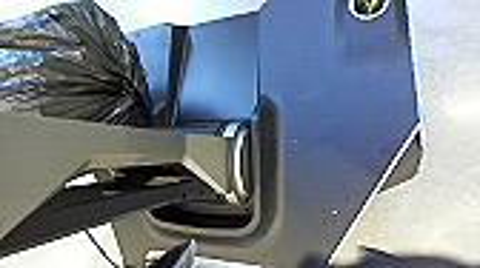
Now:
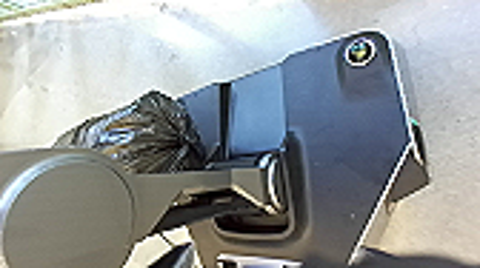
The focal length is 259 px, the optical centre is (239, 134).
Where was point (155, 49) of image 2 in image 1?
hidden
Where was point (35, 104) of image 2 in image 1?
out of view
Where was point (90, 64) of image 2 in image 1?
out of view
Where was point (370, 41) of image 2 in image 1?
out of view
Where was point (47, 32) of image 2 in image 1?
out of view
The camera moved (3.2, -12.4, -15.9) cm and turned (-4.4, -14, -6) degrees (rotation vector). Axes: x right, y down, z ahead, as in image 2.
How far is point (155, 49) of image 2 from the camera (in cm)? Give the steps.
Match in image 1: hidden, so can't triangulate
Depth ≈ 130.4 cm
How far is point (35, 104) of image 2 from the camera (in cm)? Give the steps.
Match in image 1: out of view, so can't triangulate
Depth ≈ 217.1 cm
